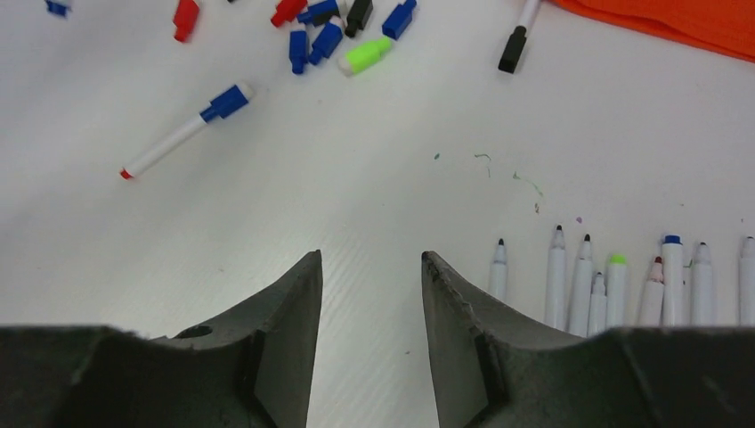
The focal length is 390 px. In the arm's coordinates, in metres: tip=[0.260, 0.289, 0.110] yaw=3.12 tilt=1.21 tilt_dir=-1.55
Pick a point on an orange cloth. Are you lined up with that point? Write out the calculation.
Orange cloth: at (711, 24)
Spot straight below the gripper: (391, 290)
Error right in the picture ≈ 0.222 m
Error up in the picture ≈ 0.175 m
Picture right, in the arm's axes = (cos(yaw), sin(yaw)) = (cos(3.12), sin(3.12)) = (-1.000, 0.022)
Picture up, in the arm's axes = (-sin(yaw), cos(yaw)) = (-0.022, -1.000)
Move = error right × picture right + error up × picture up = 0.222 × (-1.000, 0.022) + 0.175 × (-0.022, -1.000) = (-0.226, -0.170) m
Target = tip + move = (0.260, 0.289) + (-0.226, -0.170) = (0.034, 0.119) m
Length of the move = √((-0.226)² + (-0.170)²) = 0.283 m
Lined up (within 0.02 m)? 0.283 ≥ 0.02, so no
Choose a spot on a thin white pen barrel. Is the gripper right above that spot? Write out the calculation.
Thin white pen barrel: at (148, 158)
Spot straight below the gripper: (391, 290)
Error right in the picture ≈ -0.178 m
Error up in the picture ≈ 0.098 m
Picture right, in the arm's axes = (cos(yaw), sin(yaw)) = (cos(3.12), sin(3.12)) = (-1.000, 0.022)
Picture up, in the arm's axes = (-sin(yaw), cos(yaw)) = (-0.022, -1.000)
Move = error right × picture right + error up × picture up = -0.178 × (-1.000, 0.022) + 0.098 × (-0.022, -1.000) = (0.176, -0.102) m
Target = tip + move = (0.260, 0.289) + (0.176, -0.102) = (0.436, 0.187) m
Length of the move = √(0.176² + (-0.102)²) = 0.203 m
Lined up (within 0.02 m)? 0.203 ≥ 0.02, so no
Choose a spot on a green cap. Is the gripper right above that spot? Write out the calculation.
Green cap: at (365, 53)
Spot straight below the gripper: (391, 290)
Error right in the picture ≈ -0.016 m
Error up in the picture ≈ 0.169 m
Picture right, in the arm's axes = (cos(yaw), sin(yaw)) = (cos(3.12), sin(3.12)) = (-1.000, 0.022)
Picture up, in the arm's axes = (-sin(yaw), cos(yaw)) = (-0.022, -1.000)
Move = error right × picture right + error up × picture up = -0.016 × (-1.000, 0.022) + 0.169 × (-0.022, -1.000) = (0.012, -0.169) m
Target = tip + move = (0.260, 0.289) + (0.012, -0.169) = (0.272, 0.120) m
Length of the move = √(0.012² + (-0.169)²) = 0.169 m
Lined up (within 0.02 m)? 0.169 ≥ 0.02, so no
